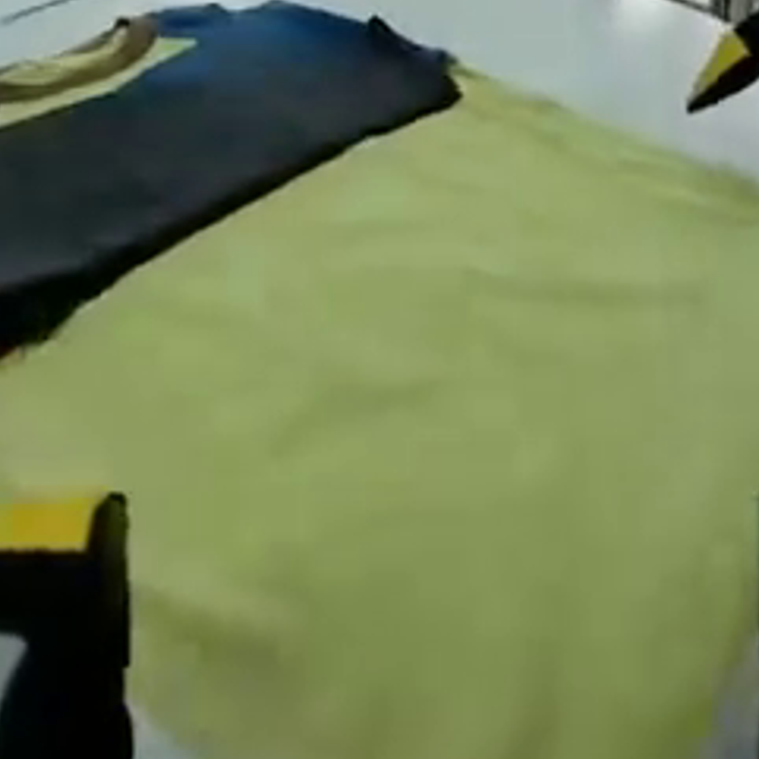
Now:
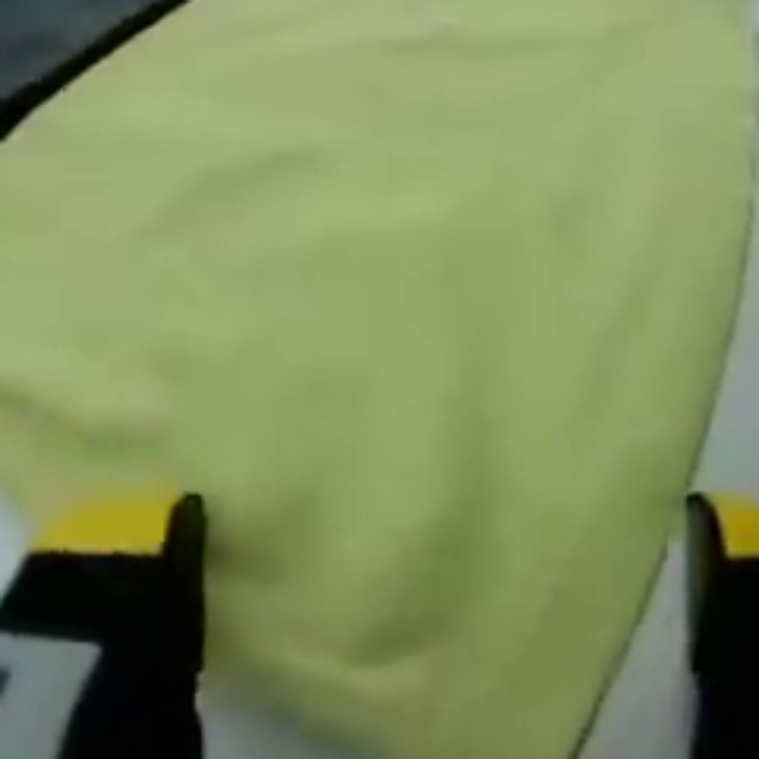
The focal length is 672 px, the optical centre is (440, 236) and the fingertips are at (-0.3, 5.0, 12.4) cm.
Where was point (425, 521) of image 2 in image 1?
[499, 746]
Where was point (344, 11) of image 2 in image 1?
[445, 224]
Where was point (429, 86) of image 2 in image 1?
[524, 331]
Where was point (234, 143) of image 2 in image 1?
[339, 364]
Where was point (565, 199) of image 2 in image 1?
[639, 469]
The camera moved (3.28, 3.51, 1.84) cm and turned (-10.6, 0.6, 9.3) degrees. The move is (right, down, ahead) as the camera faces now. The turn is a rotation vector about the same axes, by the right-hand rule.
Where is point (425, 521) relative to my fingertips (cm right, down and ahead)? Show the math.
Match in image 1: (499, 746)
Lens distortion: too large to triangulate
Depth by eye ≈ 12.4 cm
Right of the camera ≈ -0.3 cm
Down from the camera ≈ 5.6 cm
Offset = (right, down, depth) - fingertips = (-0.3, 5.6, 12.4) - (-0.3, 5.0, 12.4) = (0.0, 0.6, 0.0) cm
Between the fingers? yes
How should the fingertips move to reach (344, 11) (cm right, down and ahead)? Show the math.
Match in image 1: (445, 224)
Lens distortion: too large to triangulate
Depth by eye ≈ 25.9 cm
Right of the camera ≈ -3.9 cm
Down from the camera ≈ -9.1 cm
Offset = (right, down, depth) - fingertips = (-3.9, -9.1, 25.9) - (-0.3, 5.0, 12.4) = (-3.6, -14.1, 13.5) cm
Between the fingers? no
